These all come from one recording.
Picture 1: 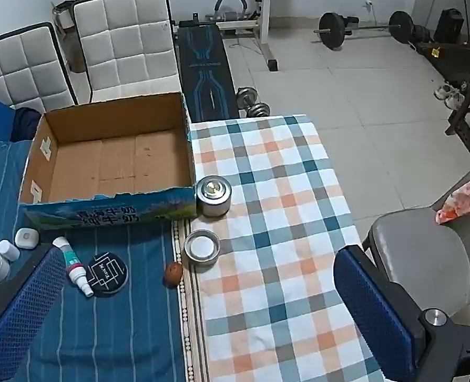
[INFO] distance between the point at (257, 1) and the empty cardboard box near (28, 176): 211 cm
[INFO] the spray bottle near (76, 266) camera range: 54 cm
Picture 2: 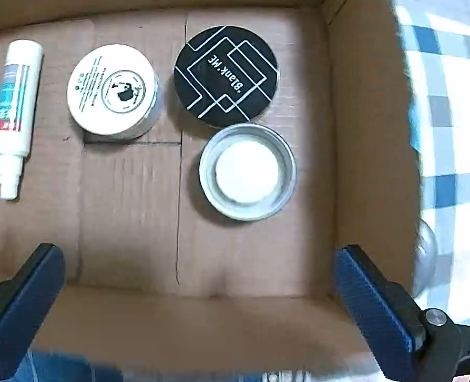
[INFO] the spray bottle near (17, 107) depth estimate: 21 cm
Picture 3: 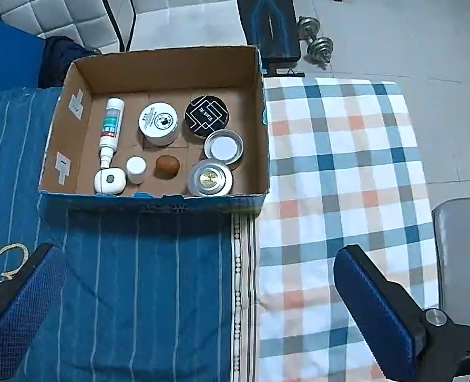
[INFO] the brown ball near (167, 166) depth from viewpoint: 52 cm
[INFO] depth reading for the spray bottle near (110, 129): 53 cm
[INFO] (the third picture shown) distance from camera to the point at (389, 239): 50 cm
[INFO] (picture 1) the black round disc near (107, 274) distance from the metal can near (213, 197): 24 cm
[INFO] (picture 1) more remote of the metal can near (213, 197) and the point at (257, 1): The point at (257, 1)
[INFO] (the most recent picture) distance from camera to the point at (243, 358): 45 cm
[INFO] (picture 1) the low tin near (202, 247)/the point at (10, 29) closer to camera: The low tin near (202, 247)
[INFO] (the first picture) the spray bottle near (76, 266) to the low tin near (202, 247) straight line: 24 cm
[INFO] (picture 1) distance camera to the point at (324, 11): 236 cm
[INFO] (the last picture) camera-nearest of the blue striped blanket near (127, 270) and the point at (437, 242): The blue striped blanket near (127, 270)
